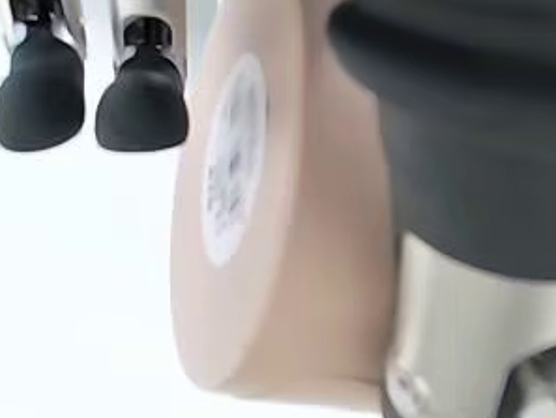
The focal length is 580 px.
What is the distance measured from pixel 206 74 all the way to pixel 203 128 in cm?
1.4

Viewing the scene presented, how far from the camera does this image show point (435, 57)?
5.6 cm

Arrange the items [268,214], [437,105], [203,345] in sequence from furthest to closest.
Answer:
[203,345], [268,214], [437,105]

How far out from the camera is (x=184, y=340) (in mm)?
131

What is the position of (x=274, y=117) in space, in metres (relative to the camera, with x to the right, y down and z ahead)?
(-0.001, -0.015, 0.093)

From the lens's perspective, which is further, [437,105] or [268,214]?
[268,214]

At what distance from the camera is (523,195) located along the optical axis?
63mm

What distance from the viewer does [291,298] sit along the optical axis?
0.303 feet

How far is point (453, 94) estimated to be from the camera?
0.056m

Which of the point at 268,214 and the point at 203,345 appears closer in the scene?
the point at 268,214

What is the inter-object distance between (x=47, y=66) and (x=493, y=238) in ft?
0.314

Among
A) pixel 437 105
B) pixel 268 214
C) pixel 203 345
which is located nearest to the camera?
pixel 437 105

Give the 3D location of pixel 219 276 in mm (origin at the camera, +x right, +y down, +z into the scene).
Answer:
(-12, 13, 113)

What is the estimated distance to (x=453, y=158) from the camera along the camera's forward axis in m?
0.062

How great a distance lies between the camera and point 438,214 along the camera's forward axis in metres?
0.069

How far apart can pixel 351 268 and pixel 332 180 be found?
0.047ft

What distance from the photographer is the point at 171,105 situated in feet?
0.415

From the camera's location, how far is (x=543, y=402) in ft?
0.286

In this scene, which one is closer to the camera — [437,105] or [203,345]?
[437,105]

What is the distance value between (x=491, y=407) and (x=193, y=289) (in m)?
0.064

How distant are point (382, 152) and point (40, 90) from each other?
74mm

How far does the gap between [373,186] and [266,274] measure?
22 mm

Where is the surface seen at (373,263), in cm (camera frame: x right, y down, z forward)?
(1.4, 0.8, 9.0)
